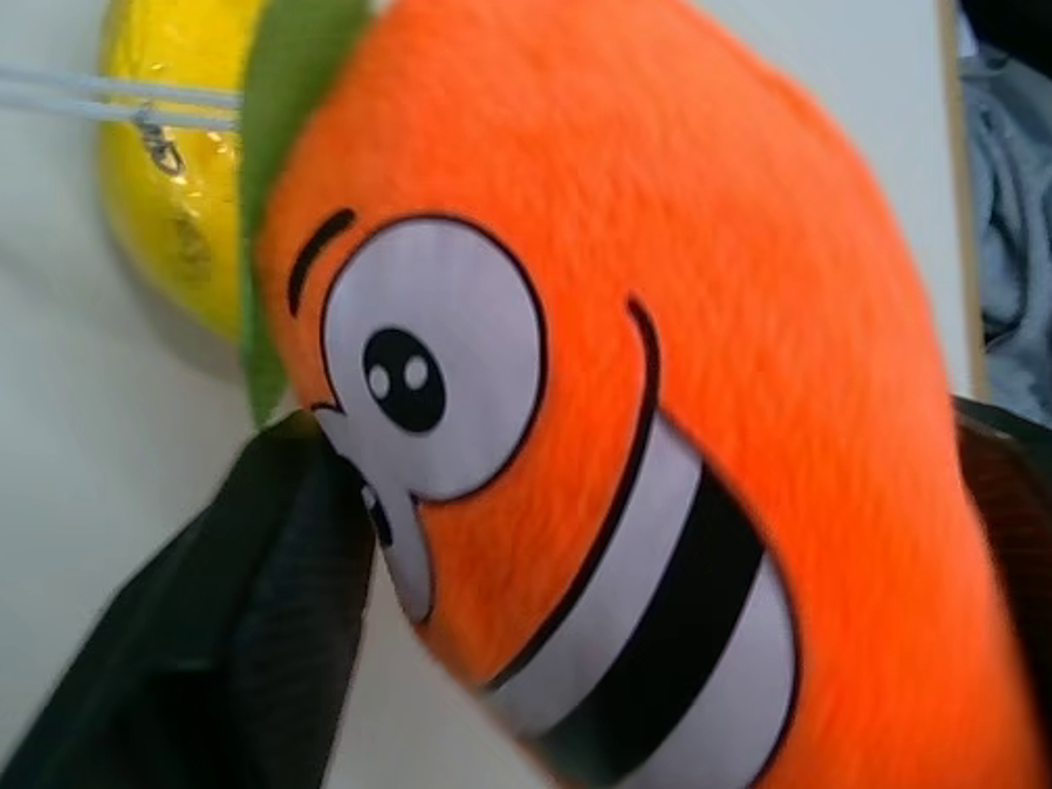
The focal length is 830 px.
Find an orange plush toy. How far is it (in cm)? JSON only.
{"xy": [585, 287], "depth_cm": 6.2}
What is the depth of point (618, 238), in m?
0.062
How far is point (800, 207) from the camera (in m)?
0.064
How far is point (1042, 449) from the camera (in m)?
0.074
